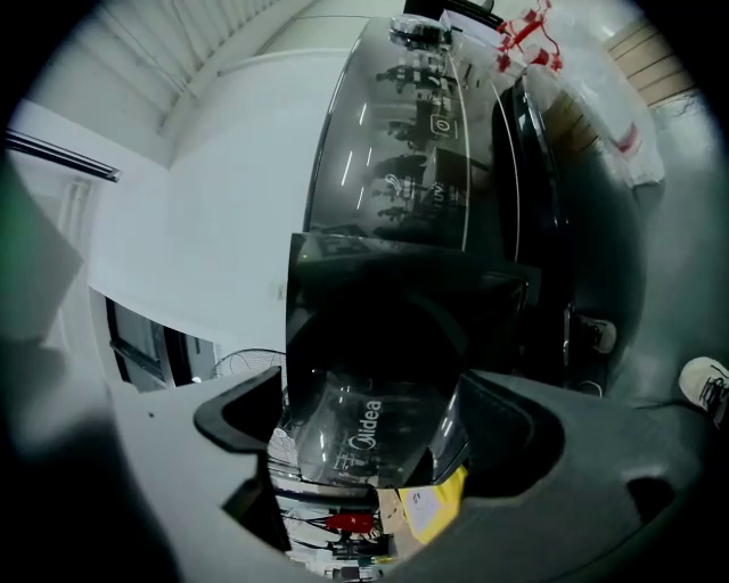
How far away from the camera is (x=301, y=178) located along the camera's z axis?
84.6 centimetres

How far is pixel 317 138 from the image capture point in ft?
2.736

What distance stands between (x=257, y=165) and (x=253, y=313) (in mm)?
890

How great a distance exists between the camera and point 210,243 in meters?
0.813

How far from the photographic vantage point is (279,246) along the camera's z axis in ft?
2.845

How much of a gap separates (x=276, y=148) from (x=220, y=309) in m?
1.039

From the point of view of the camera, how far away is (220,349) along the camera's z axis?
3.853 feet

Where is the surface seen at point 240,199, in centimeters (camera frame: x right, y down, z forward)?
(-73.3, -51.6, 81.5)

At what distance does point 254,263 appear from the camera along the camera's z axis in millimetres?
859

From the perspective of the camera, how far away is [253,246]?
2.788 ft

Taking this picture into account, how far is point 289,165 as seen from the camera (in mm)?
831

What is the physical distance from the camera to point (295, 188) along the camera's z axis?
0.848 metres

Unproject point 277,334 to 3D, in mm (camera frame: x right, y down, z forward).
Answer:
(-507, 268, 906)

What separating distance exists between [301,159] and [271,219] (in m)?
0.395

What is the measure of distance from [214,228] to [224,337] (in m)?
0.671

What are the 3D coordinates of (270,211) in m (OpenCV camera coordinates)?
(-0.532, -0.427, 0.843)
